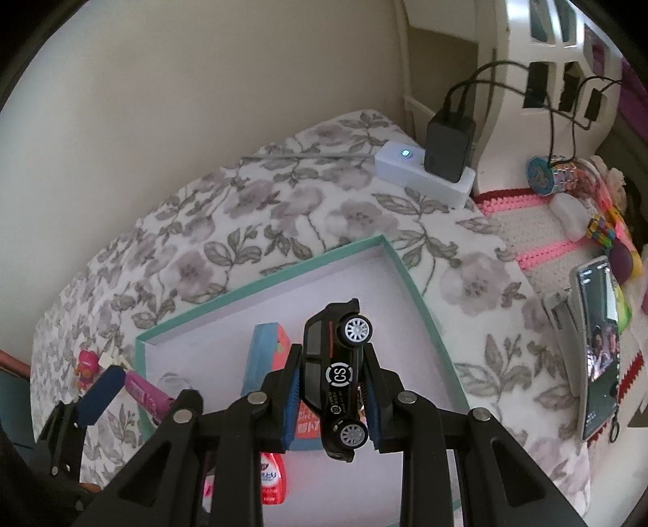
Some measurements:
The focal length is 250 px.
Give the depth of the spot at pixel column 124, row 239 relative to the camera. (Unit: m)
0.361 meters
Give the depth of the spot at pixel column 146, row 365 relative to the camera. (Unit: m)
0.219 meters
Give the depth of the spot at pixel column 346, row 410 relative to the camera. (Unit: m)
0.091 meters
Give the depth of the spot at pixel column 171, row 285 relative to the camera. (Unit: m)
0.272 meters
